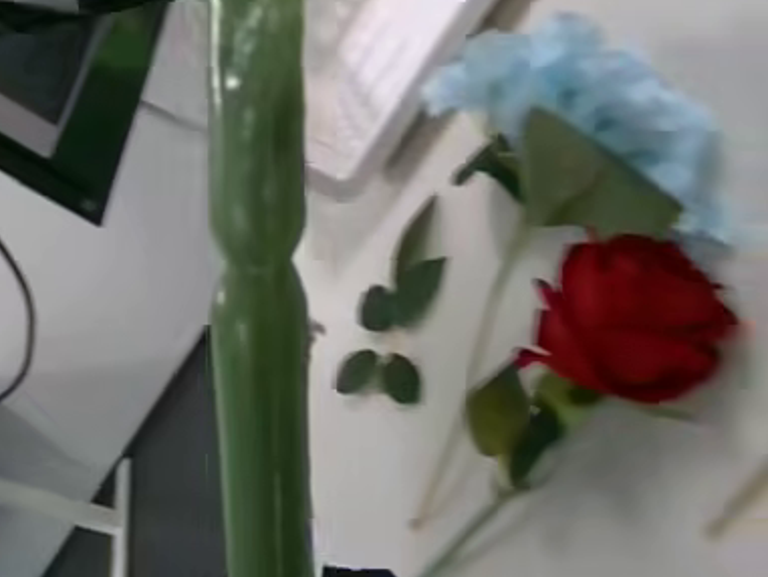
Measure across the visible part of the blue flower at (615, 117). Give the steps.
Physical size ≈ 13.5 cm
Endpoints: (466, 45), (716, 167)
Apparent size = sqrt((716 - 466)^2 + (167 - 45)^2) = 278 px
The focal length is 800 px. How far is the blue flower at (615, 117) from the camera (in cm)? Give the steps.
Depth = focal length * physical size / apparent size = 800 * 13.5 / 278 = 38.8 cm
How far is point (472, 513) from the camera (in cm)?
42.5
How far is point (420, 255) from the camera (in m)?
0.570
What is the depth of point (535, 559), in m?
0.378
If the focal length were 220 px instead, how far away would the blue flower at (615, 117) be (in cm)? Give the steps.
Depth = focal length * physical size / apparent size = 220 * 13.5 / 278 = 10.7 cm
